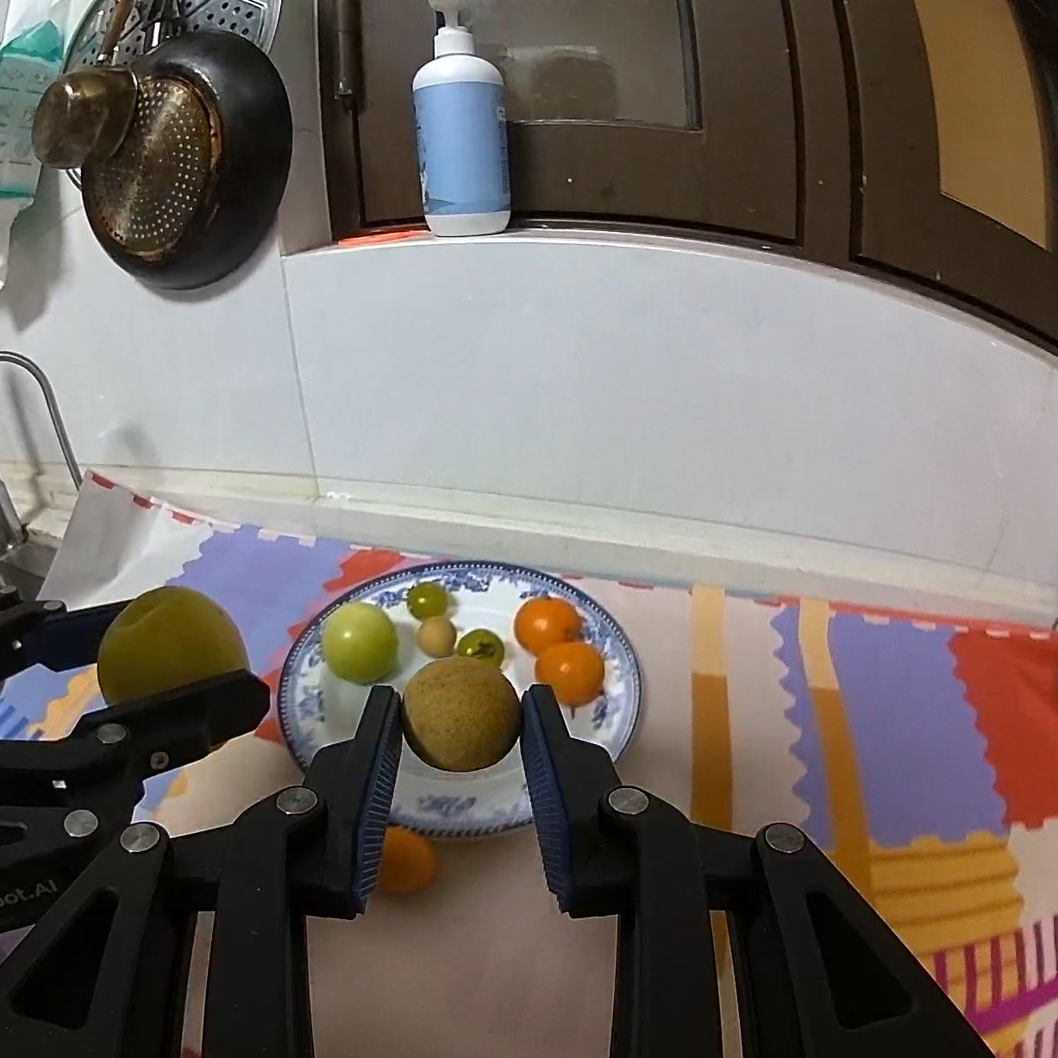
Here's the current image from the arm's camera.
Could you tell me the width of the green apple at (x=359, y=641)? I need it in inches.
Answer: I'd estimate 1.9 in.
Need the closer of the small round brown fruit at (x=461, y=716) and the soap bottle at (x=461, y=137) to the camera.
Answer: The small round brown fruit is in front.
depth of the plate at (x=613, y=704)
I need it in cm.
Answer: About 28.8 cm.
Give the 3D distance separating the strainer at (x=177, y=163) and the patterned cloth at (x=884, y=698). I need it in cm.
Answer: It comes to 61.4 cm.
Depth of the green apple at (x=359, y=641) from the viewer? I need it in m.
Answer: I'd say 0.307 m.
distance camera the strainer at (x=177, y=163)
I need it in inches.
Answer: About 10.0 in from the camera.
